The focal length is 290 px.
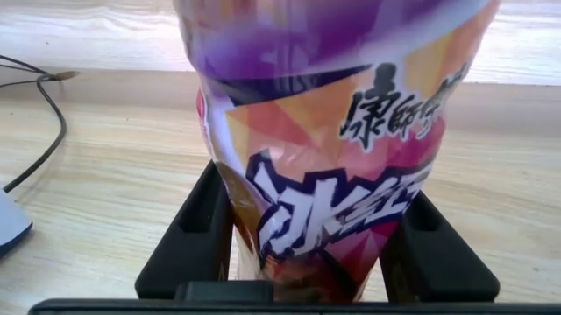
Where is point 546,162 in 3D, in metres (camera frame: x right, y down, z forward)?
(0.229, 0.003, 0.245)

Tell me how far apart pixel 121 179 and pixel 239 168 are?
22.6 cm

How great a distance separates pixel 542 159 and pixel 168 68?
0.499 metres

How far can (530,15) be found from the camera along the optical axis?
31.4cm

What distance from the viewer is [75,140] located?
311mm

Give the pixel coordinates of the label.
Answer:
(332,175)

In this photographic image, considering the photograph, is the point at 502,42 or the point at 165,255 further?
the point at 502,42

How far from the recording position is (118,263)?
183mm

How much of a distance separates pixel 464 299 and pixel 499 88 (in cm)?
39.2

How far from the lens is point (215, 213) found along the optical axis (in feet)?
0.285

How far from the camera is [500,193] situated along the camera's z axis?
0.220 meters

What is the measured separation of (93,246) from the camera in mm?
195

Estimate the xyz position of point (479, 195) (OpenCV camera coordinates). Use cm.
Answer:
(15.3, 2.8, 21.9)

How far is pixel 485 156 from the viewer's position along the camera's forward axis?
255 millimetres

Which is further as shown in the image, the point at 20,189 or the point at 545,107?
the point at 545,107

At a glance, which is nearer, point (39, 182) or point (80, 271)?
point (80, 271)

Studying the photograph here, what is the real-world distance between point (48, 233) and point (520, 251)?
1.057ft

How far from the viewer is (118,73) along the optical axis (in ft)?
1.586
